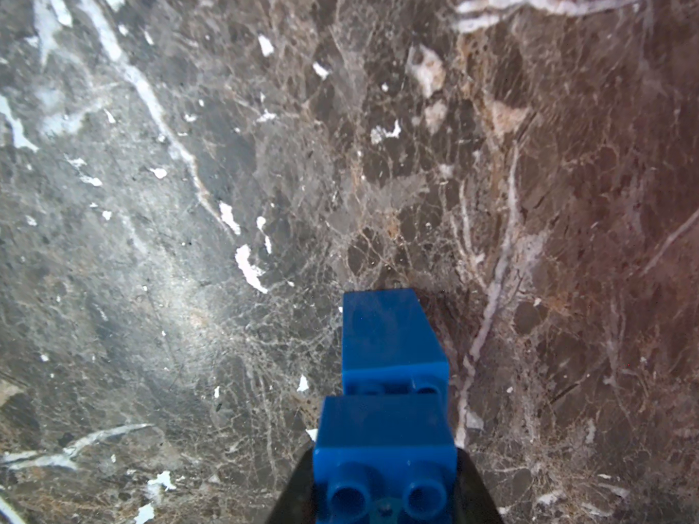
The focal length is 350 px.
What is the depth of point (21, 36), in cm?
11.6
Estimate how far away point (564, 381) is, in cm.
18.0
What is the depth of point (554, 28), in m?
0.130
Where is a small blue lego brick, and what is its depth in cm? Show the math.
Location: (396, 360)
Edge pixels: (342, 349), (441, 349)
Size in pixels = 441 - 342 = 99 px
Real size ≈ 3.1 cm
Depth = focal length · real size / size in pixels = 350 · 3.1 / 99 = 11.0 cm
